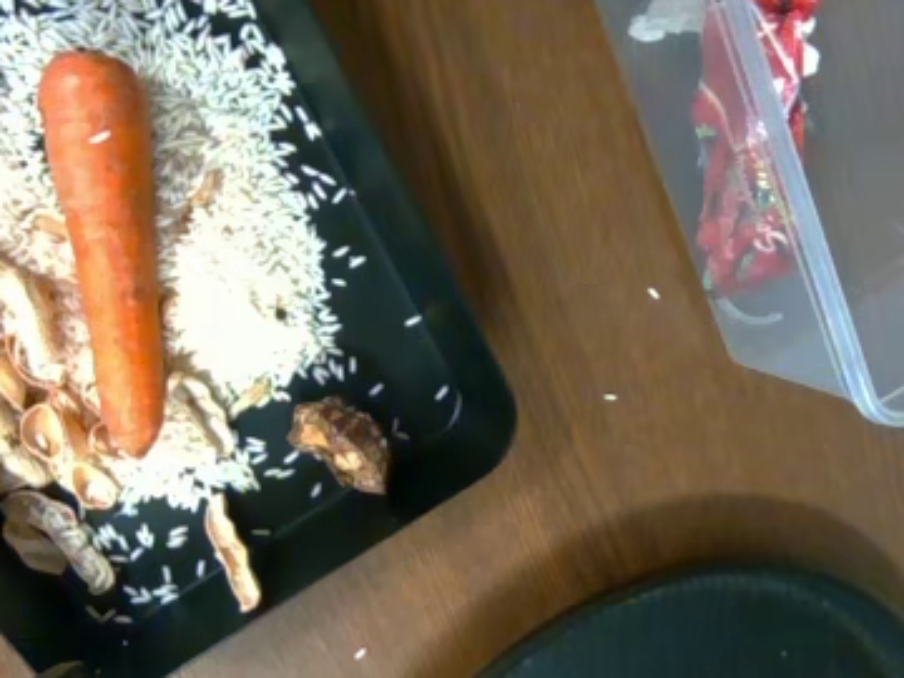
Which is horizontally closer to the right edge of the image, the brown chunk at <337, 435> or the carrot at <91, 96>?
the brown chunk

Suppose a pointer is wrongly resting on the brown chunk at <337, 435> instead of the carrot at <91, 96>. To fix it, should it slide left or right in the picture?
left

